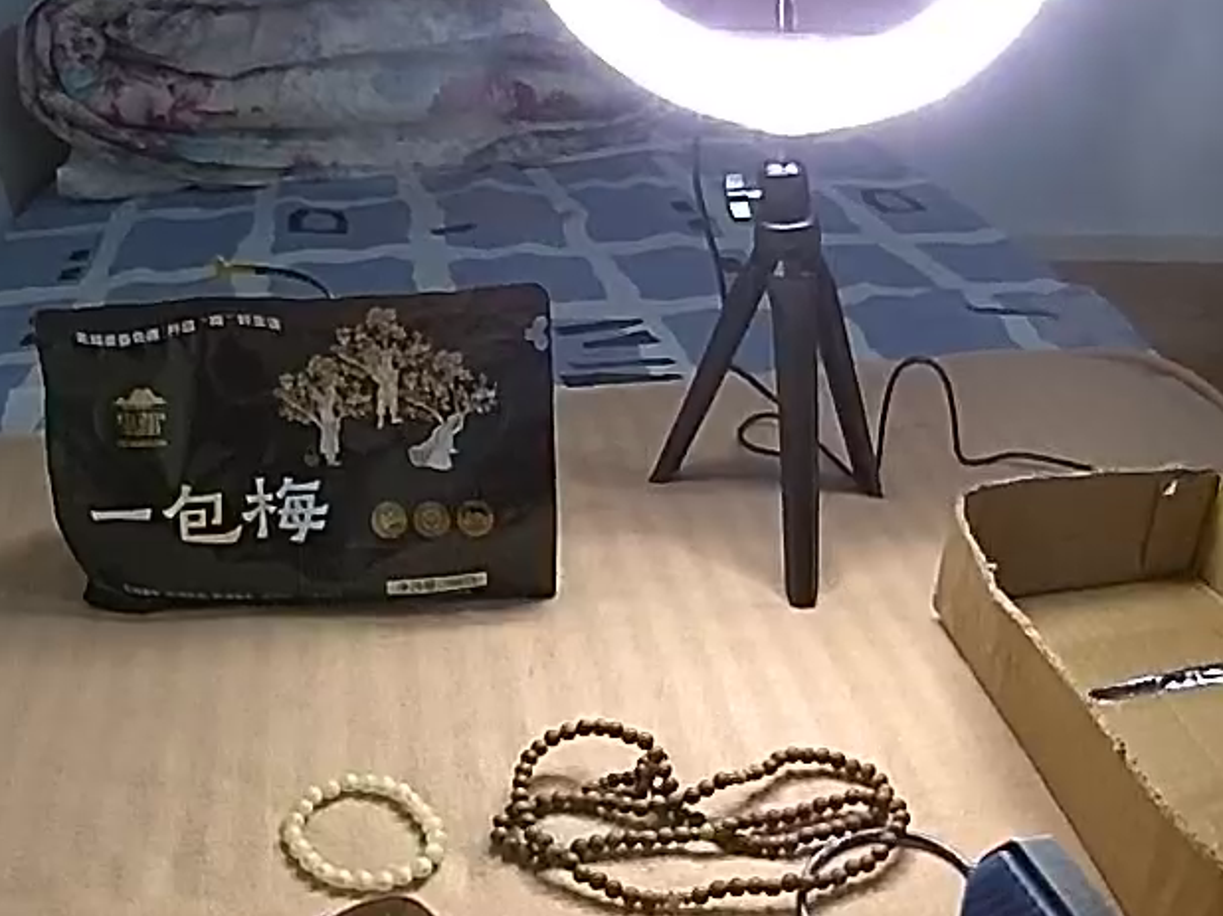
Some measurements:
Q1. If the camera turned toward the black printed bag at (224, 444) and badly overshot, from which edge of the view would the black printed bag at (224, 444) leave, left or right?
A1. Right.

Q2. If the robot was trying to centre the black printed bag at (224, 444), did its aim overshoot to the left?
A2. No.

